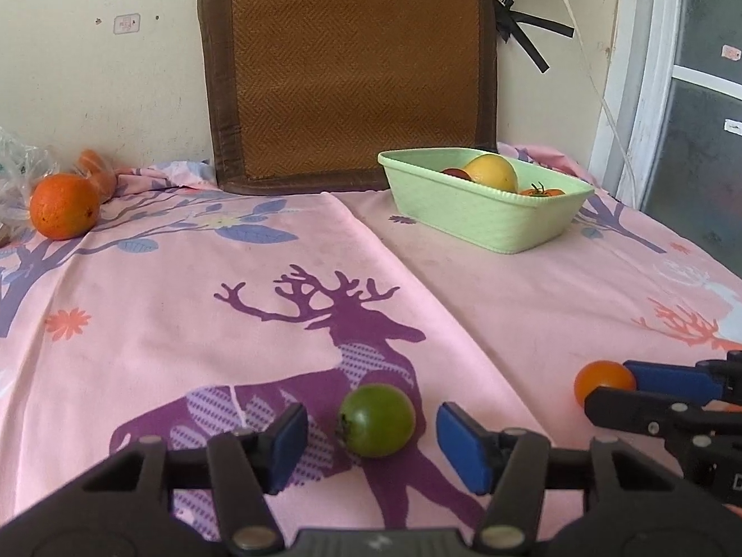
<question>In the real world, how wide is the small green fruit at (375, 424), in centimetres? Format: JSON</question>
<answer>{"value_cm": 2.9}</answer>
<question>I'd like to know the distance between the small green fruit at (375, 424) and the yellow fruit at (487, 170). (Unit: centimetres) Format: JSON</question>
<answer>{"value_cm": 27.2}</answer>
